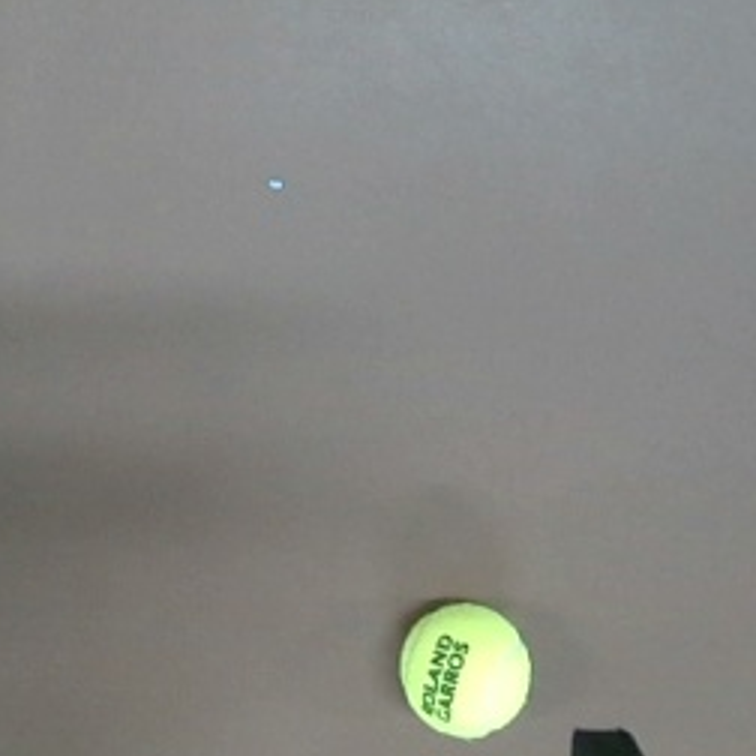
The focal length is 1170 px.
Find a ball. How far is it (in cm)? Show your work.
Location: (466, 673)
Edge pixels: (466, 601), (466, 739)
Size in the image = 739 - 601 = 138 px
Real size ≈ 6.9 cm
Depth = focal length × real size / size in the image = 1170 × 6.9 / 138 = 58.5 cm
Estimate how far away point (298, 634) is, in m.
0.647
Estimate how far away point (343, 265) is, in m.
0.614
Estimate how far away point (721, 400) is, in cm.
62.7
